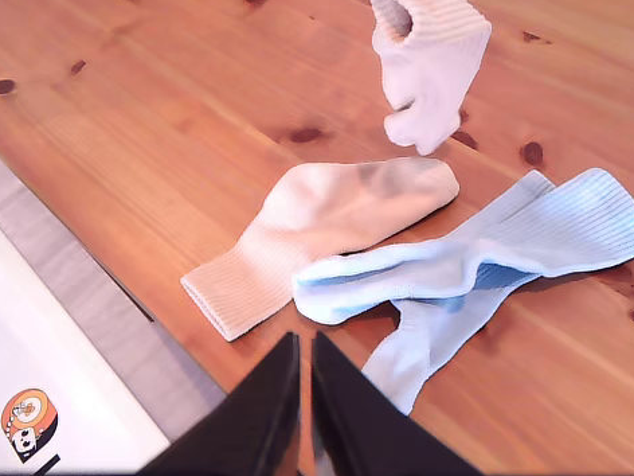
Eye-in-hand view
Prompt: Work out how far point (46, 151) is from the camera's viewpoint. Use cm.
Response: Approximately 57.6 cm.

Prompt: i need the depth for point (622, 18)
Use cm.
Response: It's roughly 54.8 cm from the lens.

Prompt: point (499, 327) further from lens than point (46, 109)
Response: no

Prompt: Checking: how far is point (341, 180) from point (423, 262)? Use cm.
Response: Straight line: 11.4 cm.

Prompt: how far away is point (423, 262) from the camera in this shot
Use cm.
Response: That's 40.4 cm.

